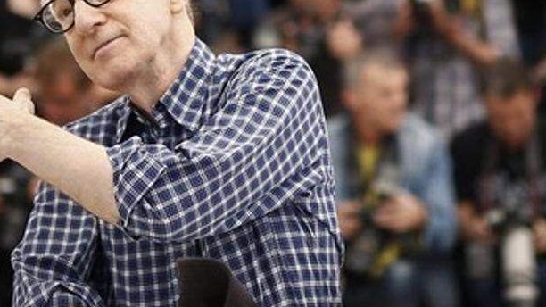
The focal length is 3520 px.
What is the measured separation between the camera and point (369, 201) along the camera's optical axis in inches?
395

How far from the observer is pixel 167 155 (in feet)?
13.3

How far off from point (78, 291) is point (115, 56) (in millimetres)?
326

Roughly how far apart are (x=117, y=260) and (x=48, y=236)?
9cm

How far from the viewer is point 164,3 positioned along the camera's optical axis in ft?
14.7

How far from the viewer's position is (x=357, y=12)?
417 inches

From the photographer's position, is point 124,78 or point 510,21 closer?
point 124,78

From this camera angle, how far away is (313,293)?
14.8 feet

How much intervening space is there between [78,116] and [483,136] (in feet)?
4.00

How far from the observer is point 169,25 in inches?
178

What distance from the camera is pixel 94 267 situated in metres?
4.67

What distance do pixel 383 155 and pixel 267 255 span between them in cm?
558

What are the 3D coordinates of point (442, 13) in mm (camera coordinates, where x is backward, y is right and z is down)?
(-10581, 511, -420)

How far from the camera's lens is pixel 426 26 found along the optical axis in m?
10.6

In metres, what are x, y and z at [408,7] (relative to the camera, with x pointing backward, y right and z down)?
(-10.56, 0.41, -0.44)

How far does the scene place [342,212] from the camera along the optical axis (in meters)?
9.95

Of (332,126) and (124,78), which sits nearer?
(124,78)

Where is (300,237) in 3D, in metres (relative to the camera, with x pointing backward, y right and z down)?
(-4.54, 0.04, 0.11)

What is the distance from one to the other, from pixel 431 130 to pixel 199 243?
572 centimetres

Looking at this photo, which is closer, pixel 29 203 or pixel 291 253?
pixel 291 253

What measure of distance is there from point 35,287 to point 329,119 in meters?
5.82
